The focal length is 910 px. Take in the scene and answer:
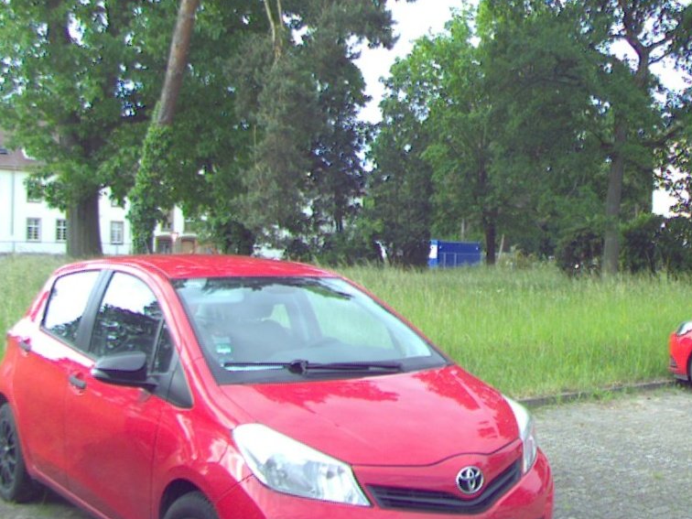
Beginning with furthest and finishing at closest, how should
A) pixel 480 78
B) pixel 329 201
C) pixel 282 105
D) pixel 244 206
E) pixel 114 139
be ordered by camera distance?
pixel 329 201 > pixel 114 139 > pixel 480 78 > pixel 244 206 > pixel 282 105

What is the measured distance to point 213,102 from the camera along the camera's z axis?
28.6 meters

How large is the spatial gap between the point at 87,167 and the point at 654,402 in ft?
74.2

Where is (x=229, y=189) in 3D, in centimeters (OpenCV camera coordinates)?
(-388, -223, 3070)

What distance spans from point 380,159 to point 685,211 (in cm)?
2148

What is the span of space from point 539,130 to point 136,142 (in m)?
14.1

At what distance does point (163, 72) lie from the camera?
27993 mm

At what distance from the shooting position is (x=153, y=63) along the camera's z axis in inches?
1224

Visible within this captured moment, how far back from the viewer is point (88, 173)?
28.2 meters

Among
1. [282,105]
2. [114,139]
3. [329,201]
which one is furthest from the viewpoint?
[329,201]

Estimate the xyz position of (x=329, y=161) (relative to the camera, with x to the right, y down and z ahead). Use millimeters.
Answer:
(-956, -6074, 58986)

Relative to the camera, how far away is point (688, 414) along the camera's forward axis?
8.68 meters

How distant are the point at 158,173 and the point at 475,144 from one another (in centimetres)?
2926

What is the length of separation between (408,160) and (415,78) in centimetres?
477

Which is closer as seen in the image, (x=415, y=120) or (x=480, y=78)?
(x=480, y=78)

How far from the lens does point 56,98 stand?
29.5 m

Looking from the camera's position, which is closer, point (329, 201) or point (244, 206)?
point (244, 206)

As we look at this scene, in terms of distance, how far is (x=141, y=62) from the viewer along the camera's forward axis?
31.6 meters

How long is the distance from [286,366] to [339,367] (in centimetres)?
23

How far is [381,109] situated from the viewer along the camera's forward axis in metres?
56.6

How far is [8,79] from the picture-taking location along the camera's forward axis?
30881 mm

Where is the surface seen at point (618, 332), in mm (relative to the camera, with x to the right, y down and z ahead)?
(3423, 883, 11194)

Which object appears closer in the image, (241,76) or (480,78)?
(241,76)
